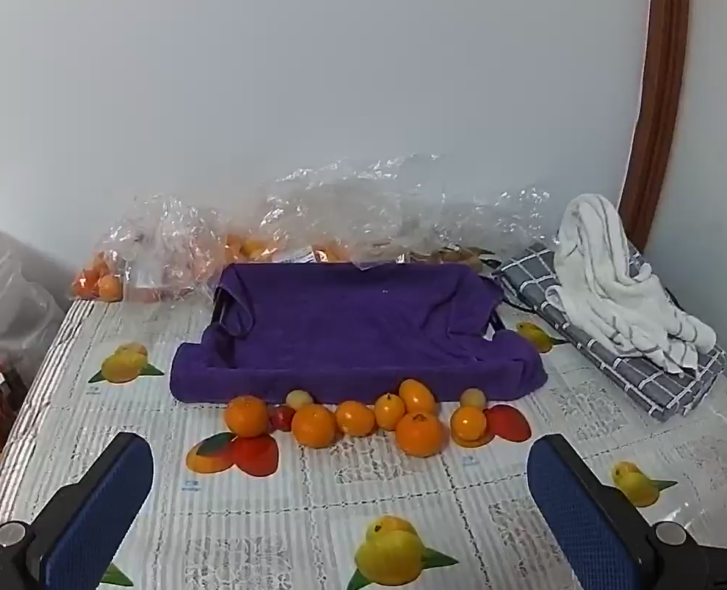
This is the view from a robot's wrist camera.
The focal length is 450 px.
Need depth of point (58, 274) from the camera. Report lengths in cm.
63.8 centimeters
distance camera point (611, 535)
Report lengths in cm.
6.8 centimeters
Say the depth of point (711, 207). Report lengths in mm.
583 millimeters
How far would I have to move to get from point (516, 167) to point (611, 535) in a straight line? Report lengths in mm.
709 millimeters
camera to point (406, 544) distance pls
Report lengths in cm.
30.9 centimeters
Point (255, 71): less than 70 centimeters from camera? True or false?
True
